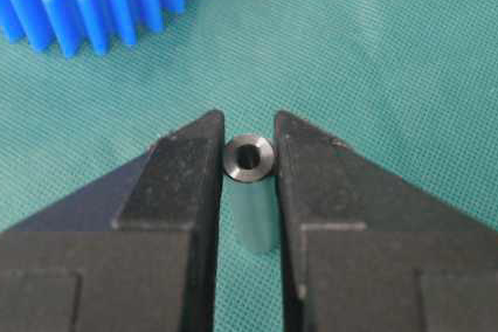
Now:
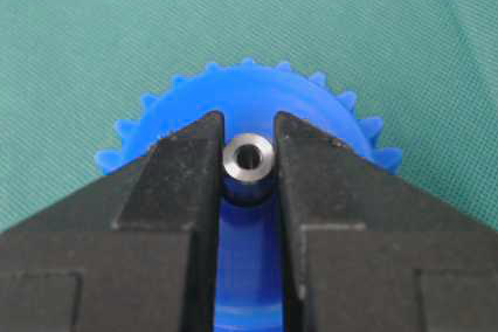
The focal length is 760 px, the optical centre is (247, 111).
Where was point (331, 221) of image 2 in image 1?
on the gripper
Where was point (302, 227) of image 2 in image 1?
on the gripper
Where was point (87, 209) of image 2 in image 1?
on the gripper
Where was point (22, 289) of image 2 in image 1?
on the gripper
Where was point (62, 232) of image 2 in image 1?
on the gripper
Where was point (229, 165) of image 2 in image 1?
moved
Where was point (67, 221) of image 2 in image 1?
on the gripper
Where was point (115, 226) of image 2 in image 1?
on the gripper
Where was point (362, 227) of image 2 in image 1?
on the gripper
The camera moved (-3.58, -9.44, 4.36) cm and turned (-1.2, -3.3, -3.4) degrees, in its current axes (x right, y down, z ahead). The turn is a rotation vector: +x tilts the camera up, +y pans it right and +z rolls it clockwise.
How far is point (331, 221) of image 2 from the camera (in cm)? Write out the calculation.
Match in image 1: it moves with the camera, so can't triangulate
Depth by eye ≈ 9.9 cm
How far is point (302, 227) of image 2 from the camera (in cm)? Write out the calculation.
Match in image 1: it moves with the camera, so can't triangulate
Depth by eye ≈ 10.2 cm
